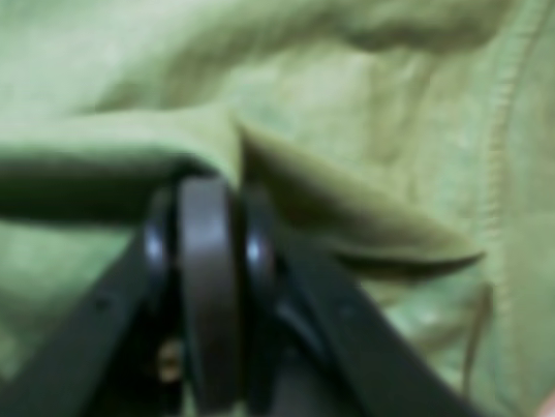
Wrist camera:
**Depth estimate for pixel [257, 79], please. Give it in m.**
~0.153 m

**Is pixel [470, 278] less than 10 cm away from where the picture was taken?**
no

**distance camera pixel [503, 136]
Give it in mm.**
~172 mm

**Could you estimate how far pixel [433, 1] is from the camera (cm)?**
~16.6 cm

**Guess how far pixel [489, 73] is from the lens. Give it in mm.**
~176 mm

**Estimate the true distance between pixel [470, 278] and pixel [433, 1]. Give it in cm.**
~7.7 cm

